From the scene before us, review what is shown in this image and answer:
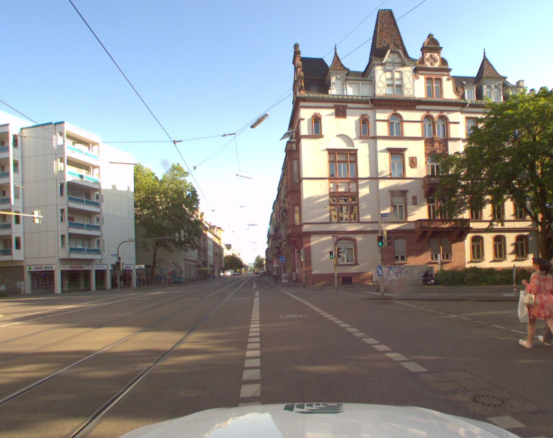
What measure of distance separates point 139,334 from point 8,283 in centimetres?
4300

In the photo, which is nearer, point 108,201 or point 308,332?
point 308,332

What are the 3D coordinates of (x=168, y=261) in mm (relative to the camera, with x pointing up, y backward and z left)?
(-7766, -66688, 19088)

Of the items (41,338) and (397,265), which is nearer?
(41,338)

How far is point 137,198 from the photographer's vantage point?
6440 cm

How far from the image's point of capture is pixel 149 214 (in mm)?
67726

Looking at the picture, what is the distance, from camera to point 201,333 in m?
9.05

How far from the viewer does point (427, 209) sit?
1317 inches

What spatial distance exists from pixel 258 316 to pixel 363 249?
74.7 ft

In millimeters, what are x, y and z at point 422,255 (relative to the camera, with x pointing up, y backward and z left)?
(-3320, -32723, -13791)

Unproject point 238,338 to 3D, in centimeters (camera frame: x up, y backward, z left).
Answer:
(-263, -793, 82)

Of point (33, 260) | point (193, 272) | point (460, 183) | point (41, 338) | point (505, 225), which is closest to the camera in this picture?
point (41, 338)

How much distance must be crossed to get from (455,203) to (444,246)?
7518mm

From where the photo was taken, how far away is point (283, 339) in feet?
24.5

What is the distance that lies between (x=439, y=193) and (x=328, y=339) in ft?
87.2

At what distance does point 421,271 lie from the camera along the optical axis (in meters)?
28.0

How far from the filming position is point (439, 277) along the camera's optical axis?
85.6 ft

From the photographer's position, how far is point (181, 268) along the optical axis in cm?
6668

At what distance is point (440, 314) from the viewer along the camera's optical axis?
10663 mm

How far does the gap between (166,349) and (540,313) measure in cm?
713

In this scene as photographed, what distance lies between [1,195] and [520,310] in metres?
52.5

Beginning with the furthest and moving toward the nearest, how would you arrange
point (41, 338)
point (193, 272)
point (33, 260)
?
1. point (193, 272)
2. point (33, 260)
3. point (41, 338)
